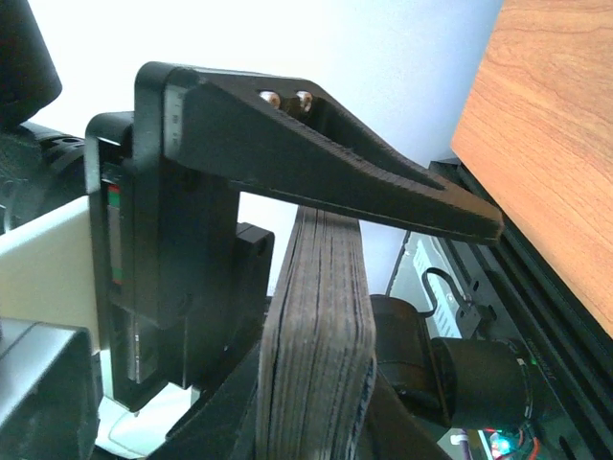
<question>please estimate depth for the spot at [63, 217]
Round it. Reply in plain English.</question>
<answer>The camera's distance to the spot at [63, 217] comes out to 9 centimeters.</answer>
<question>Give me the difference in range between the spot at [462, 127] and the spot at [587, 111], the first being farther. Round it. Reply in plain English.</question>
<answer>The distance from the camera to the spot at [462, 127] minus the distance to the spot at [587, 111] comes out to 17 centimeters.</answer>
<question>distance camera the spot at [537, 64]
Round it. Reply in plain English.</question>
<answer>The picture puts the spot at [537, 64] at a depth of 29 centimeters.</answer>
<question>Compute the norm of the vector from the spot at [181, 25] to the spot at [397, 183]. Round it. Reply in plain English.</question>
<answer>The 3D distance between the spot at [181, 25] and the spot at [397, 183] comes to 43 centimeters.</answer>
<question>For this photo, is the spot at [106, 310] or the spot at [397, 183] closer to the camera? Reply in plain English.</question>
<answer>Between the spot at [106, 310] and the spot at [397, 183], the one that comes first in depth is the spot at [397, 183].</answer>
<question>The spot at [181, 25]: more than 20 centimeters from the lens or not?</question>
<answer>yes</answer>
